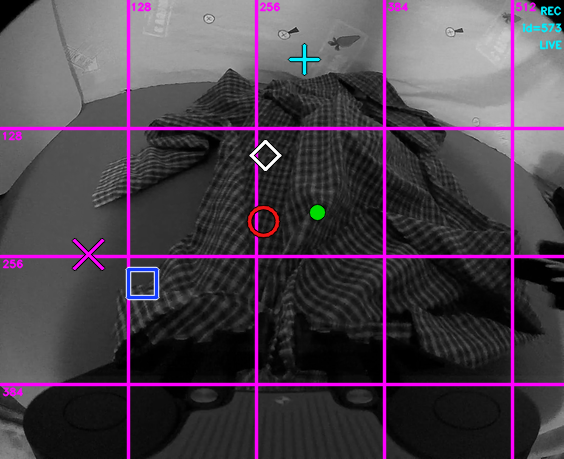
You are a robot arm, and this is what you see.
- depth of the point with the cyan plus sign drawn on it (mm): 477
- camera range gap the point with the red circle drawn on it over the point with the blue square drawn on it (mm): 40
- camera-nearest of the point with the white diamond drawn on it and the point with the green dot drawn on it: point with the green dot drawn on it
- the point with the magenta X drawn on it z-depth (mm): 266
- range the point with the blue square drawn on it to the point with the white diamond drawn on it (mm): 244
